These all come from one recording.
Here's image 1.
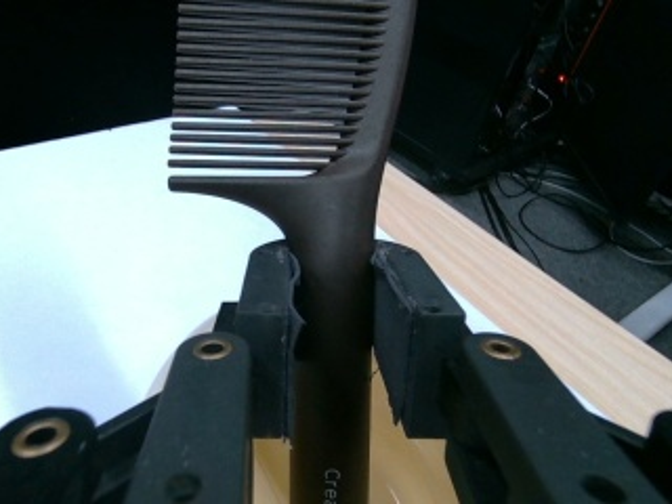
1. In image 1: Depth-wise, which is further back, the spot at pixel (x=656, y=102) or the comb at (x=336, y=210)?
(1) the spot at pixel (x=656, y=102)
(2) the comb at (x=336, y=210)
(1) the spot at pixel (x=656, y=102)
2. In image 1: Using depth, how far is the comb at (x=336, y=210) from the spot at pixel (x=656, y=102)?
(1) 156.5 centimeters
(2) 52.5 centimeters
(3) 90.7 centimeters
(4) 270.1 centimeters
(1) 156.5 centimeters
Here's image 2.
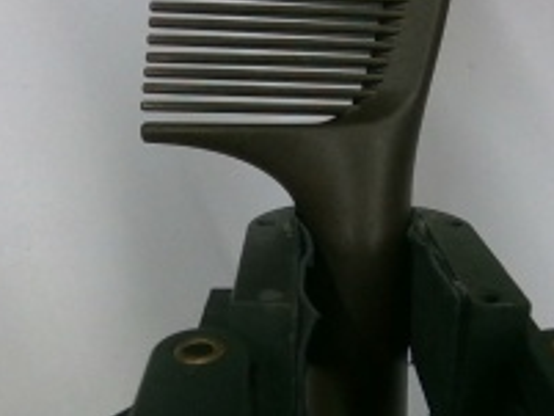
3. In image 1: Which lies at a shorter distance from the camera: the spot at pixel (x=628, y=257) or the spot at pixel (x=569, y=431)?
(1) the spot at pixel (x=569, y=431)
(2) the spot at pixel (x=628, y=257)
(1) the spot at pixel (x=569, y=431)
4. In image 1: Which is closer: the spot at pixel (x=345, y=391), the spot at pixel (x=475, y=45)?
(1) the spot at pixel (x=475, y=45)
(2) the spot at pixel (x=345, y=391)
(2) the spot at pixel (x=345, y=391)
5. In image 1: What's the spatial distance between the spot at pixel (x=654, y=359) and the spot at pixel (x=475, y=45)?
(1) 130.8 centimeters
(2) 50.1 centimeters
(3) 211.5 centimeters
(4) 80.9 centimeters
(1) 130.8 centimeters
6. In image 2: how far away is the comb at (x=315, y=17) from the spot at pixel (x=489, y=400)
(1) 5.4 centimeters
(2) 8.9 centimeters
(1) 5.4 centimeters
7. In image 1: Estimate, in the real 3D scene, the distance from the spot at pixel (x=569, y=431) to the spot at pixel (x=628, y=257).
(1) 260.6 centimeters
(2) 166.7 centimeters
(2) 166.7 centimeters
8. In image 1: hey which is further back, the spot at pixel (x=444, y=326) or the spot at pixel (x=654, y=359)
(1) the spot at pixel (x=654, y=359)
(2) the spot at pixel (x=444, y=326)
(1) the spot at pixel (x=654, y=359)
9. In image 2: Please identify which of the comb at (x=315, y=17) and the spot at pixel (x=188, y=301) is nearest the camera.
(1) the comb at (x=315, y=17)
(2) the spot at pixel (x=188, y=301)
(1) the comb at (x=315, y=17)
